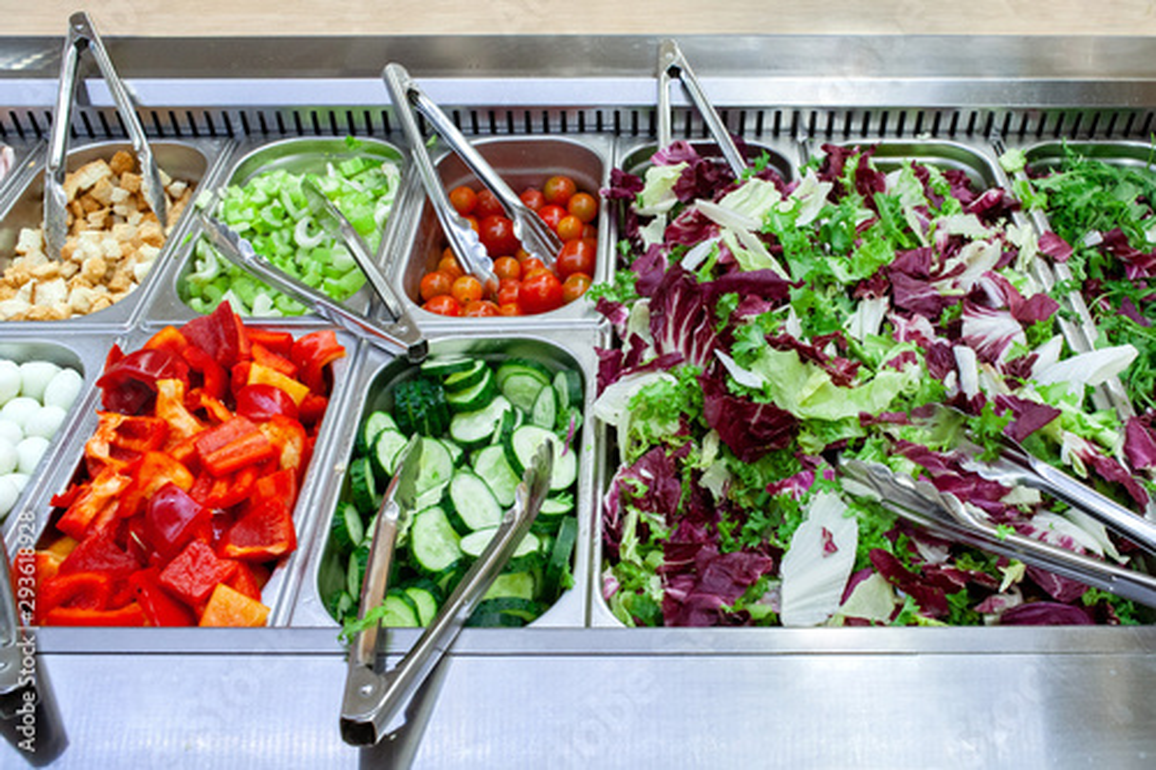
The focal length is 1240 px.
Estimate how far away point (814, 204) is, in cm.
89.4
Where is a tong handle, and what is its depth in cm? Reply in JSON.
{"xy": [699, 102], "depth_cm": 99.9}
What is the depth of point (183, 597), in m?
0.73
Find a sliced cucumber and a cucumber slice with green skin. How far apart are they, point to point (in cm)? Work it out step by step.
Sliced cucumber: pixel (532, 445), depth ≈ 85.2 cm
Cucumber slice with green skin: pixel (560, 558), depth ≈ 74.2 cm
Gap across the image ≈ 6.6 cm
Depth gap = 85.2 - 74.2 = 11.0 cm
Total distance = √(gap across the image² + depth gap²) = √(6.6² + 11.0²) = 12.8 cm
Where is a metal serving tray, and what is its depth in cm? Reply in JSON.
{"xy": [308, 486], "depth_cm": 80.8}
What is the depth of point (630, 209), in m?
1.00
